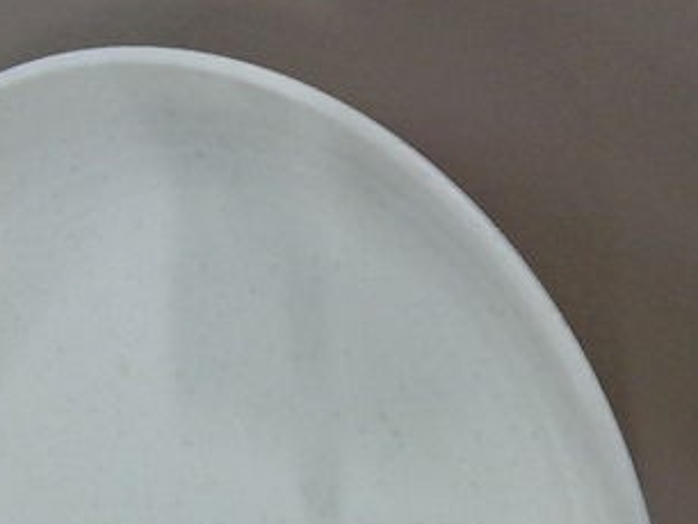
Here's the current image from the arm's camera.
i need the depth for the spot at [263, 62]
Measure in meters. The spot at [263, 62] sits about 0.208 m away.
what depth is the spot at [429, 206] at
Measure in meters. Close to 0.180 m.
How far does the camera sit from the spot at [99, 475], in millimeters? That's 238 mm.
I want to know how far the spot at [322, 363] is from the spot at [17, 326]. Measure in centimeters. It comes to 7.5 cm.
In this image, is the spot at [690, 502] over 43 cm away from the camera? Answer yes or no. No
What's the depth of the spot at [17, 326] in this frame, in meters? Estimated at 0.241 m.
